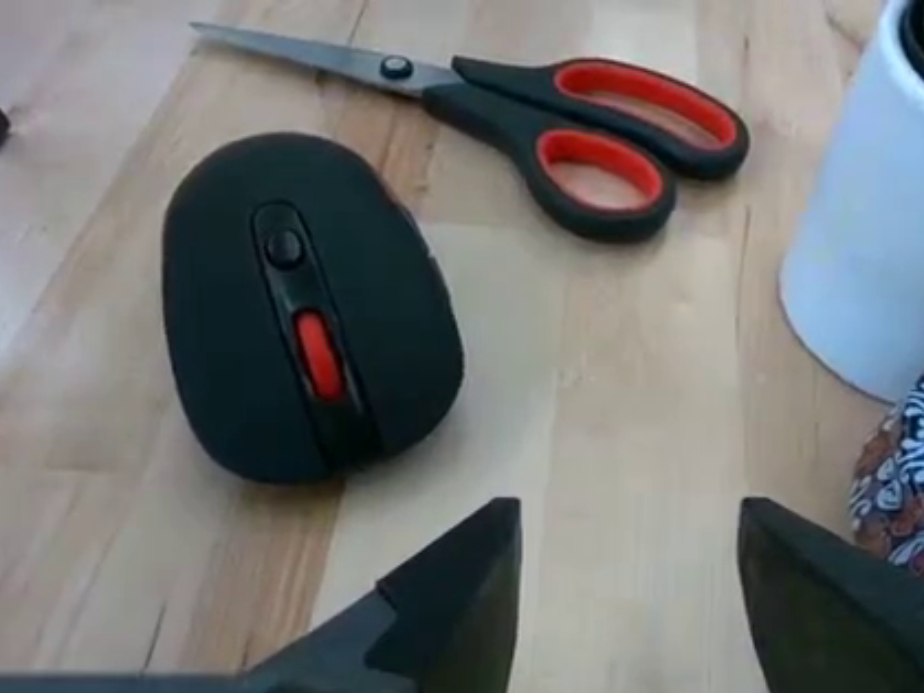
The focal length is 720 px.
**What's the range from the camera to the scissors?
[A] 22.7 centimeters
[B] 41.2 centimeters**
A

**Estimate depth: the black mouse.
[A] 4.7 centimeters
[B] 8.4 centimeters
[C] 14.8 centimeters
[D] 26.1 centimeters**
C

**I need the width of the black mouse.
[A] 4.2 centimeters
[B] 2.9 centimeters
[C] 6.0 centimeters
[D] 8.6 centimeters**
C

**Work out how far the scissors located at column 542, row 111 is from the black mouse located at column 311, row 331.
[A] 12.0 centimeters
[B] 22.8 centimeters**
A

